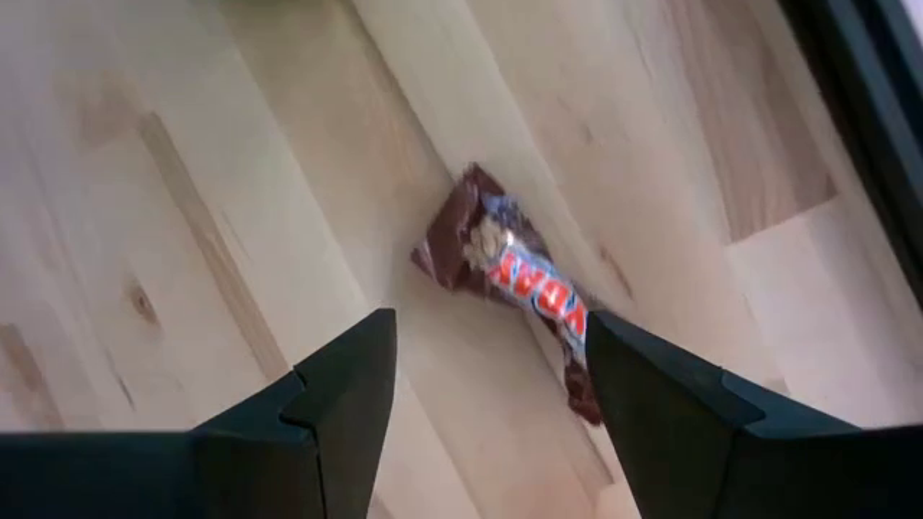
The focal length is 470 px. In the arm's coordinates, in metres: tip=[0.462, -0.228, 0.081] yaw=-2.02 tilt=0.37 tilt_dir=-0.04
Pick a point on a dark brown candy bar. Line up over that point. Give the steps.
Dark brown candy bar: at (511, 287)
Where the gripper would land: (513, 308)
Gap right in the image ≈ -0.001 m
Gap up in the image ≈ 0.006 m
Image right, in the arm's axes = (cos(yaw), sin(yaw)) = (cos(-2.02), sin(-2.02)) = (-0.434, -0.901)
Image up, in the arm's axes = (-sin(yaw), cos(yaw)) = (0.901, -0.434)
Move = gap right × image right + gap up × image up = -0.001 × (-0.434, -0.901) + 0.006 × (0.901, -0.434) = (0.006, -0.002) m
New position = tip + move = (0.462, -0.228) + (0.006, -0.002) = (0.468, -0.230) m
Distance to move = √(0.006² + (-0.002)²) = 0.006 m
Lined up before moving (within 0.02 m)? 0.006 < 0.02, so yes
